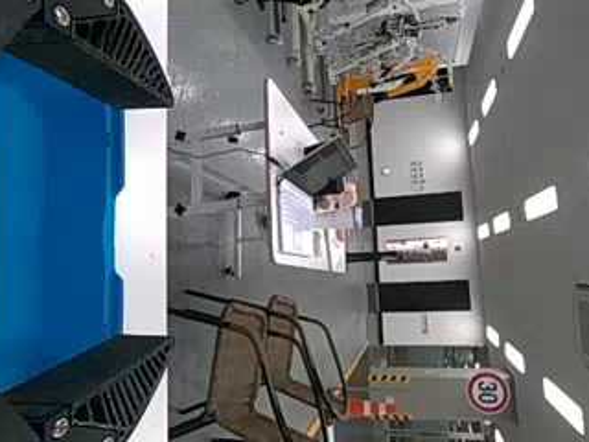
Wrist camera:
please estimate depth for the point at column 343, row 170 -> About 1.53 m.
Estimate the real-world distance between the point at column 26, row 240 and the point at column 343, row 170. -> About 1.24 m.
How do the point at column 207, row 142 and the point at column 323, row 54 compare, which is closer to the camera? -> The point at column 207, row 142.
